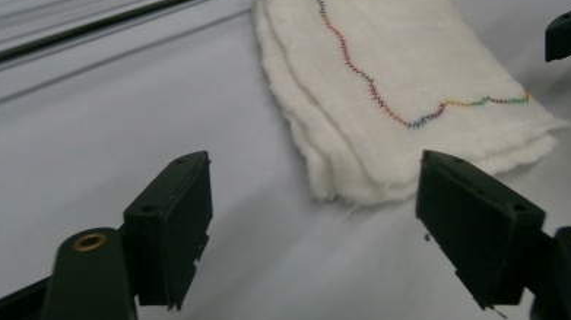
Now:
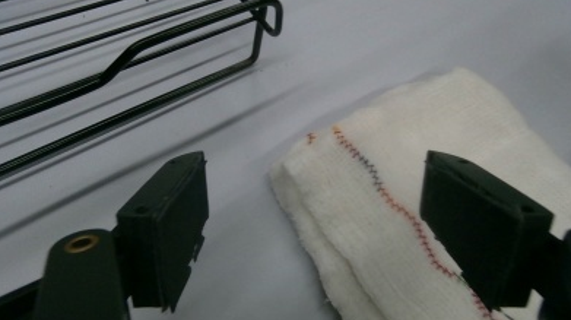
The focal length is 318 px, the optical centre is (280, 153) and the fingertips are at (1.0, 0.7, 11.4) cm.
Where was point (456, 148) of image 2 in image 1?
[398, 21]
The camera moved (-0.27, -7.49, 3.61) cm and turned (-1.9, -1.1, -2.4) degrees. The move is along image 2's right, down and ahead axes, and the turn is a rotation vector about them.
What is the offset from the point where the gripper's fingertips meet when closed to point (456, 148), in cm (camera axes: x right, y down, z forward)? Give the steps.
Same point in image 1: (398, 21)
Lens distortion: small
With the camera's turn undone = (398, 21) rotated by (1.9, 1.1, 2.4) degrees = (413, 13)
Parallax in y = 13 - 148 = -135 px
Pixels from centre = 13 - 153 = -140 px
Depth = (focal length * move down - pixels from centre * move ahead) / parallax = (318 * (-7.49) - (-140) * 3.61) / (-135) = (-2381.82 - (-505.4)) / (-135) = -1876.42 / (-135) = 13.9 cm
Right of the camera = (x - centre x) * depth / focal length = (456 - 280) * 13.9 / 318 = 7.7 cm
Down from the camera = (y - centre y) * depth / focal length = (148 - 153) * 13.9 / 318 = -0.2 cm
Offset = (right, down, depth) - fingertips = (7.7, -0.2, 13.9) - (1.0, 0.7, 11.4) = (6.7, -0.9, 2.5) cm
Would the fingertips close on that exact spot? no
